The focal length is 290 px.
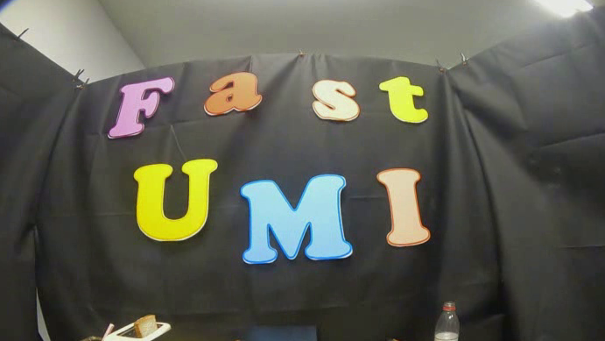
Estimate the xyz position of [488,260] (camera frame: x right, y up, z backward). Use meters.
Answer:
(0.623, -0.311, -0.769)

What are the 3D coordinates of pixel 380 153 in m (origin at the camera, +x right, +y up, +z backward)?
(0.284, 0.079, -1.040)

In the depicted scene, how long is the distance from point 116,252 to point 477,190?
1.32m

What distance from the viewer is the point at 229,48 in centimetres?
202.0

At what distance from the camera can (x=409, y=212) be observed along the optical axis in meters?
0.94

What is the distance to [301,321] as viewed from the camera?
77.9 centimetres

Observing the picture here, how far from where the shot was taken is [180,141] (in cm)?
102.8

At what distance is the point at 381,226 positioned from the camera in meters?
0.92

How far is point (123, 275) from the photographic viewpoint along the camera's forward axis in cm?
79.8

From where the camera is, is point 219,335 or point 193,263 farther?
point 193,263

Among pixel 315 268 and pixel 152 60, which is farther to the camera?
pixel 152 60

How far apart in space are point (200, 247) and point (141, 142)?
549 mm

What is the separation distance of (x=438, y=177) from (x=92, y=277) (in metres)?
1.37

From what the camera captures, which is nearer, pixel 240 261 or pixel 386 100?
pixel 240 261

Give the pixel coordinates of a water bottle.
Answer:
(446, 332)

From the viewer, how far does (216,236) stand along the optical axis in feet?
2.90

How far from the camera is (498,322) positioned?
63.9cm

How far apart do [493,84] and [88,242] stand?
165.9cm
